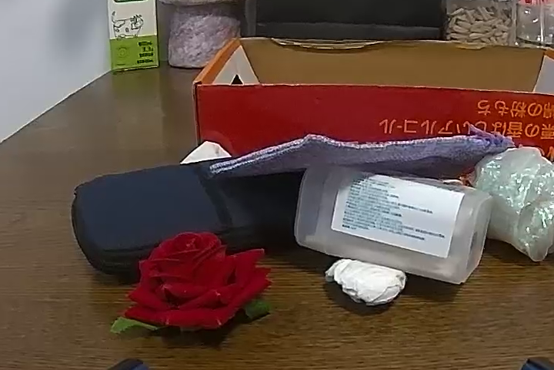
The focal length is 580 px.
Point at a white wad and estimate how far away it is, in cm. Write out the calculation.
Pixel: (368, 280)
Opposite edges: (324, 274), (400, 292)
Size in pixels = √((400 − 324)² + (292 − 274)²) = 78 px
Actual size ≈ 3.6 cm
Depth = focal length × actual size / size in pixels = 580 × 3.6 / 78 = 26.8 cm
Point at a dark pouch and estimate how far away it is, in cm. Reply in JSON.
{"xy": [156, 211], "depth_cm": 28.7}
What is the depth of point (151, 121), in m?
0.552
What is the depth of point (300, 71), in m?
0.578
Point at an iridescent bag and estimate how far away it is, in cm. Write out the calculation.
Pixel: (529, 196)
Opposite edges: (513, 148), (546, 256)
Size in pixels = √((546 − 513)² + (256 − 148)²) = 113 px
Actual size ≈ 6.1 cm
Depth = focal length × actual size / size in pixels = 580 × 6.1 / 113 = 31.3 cm
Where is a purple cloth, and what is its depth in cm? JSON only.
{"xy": [364, 155], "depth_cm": 26.0}
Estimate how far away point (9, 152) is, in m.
0.474
